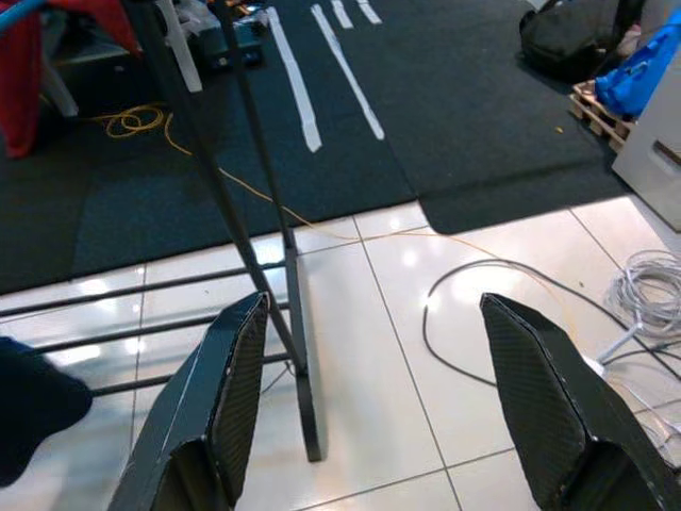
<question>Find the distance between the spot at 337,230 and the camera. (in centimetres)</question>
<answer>114 centimetres</answer>
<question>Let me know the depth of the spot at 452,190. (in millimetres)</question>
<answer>1197 millimetres</answer>
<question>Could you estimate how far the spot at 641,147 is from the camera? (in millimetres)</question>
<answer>1124 millimetres</answer>
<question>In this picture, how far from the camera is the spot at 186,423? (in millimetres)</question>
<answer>70 millimetres</answer>
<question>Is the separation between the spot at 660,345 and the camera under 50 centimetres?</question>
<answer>nope</answer>
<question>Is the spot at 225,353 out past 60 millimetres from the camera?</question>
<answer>yep</answer>
